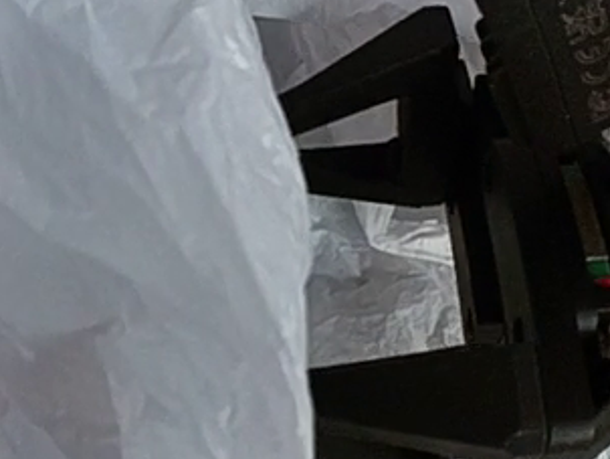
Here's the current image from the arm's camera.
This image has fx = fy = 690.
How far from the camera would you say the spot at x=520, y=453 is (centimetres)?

The spot at x=520, y=453 sits about 11.9 centimetres away.

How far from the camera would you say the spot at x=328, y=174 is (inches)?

Approximately 7.9 inches.

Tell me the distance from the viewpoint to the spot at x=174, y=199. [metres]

Looks like 0.072 metres.

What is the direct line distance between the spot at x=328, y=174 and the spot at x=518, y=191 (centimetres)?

About 7.0 centimetres, straight-line.

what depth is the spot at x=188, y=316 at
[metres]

It's 0.073 metres away.

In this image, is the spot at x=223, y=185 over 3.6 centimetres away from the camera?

yes

